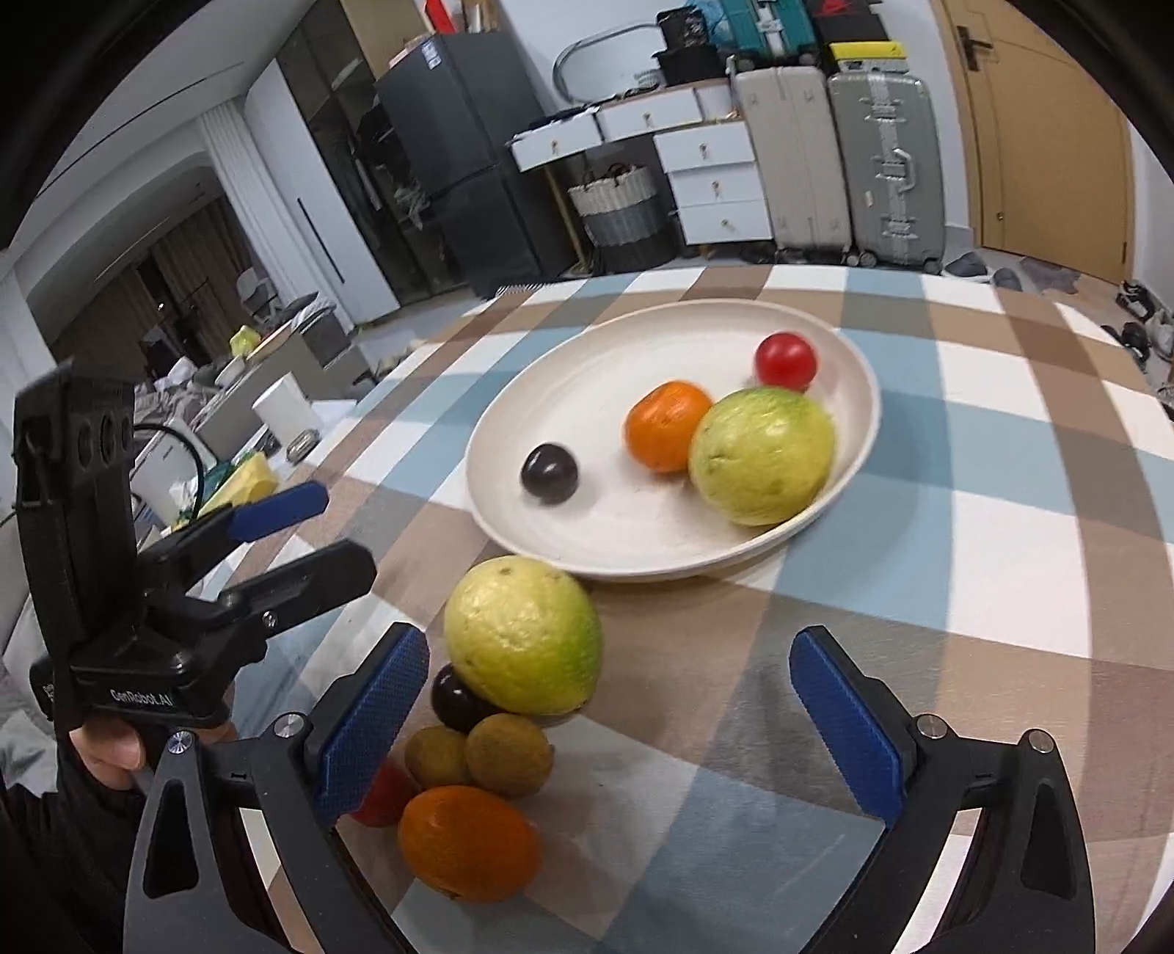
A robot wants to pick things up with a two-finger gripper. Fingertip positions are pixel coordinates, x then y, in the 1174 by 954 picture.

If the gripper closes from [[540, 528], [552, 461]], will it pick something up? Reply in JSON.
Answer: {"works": true}

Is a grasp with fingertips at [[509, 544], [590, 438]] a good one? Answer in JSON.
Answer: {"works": false, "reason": "blocked"}

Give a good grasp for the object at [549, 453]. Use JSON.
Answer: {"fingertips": [[528, 525], [586, 455]]}

